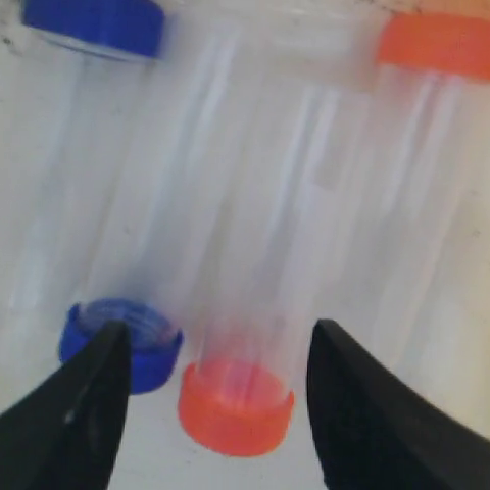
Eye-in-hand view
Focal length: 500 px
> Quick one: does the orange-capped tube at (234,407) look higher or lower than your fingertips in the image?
Lower.
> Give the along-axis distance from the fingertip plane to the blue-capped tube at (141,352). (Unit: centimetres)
2.0 cm.
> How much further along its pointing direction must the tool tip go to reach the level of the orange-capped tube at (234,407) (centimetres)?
1.8 cm.
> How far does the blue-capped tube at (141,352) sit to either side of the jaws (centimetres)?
Left by 2.2 cm.
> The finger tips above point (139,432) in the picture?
Yes.
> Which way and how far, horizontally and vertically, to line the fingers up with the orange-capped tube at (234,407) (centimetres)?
Right by 0.4 cm, down by 3.0 cm.
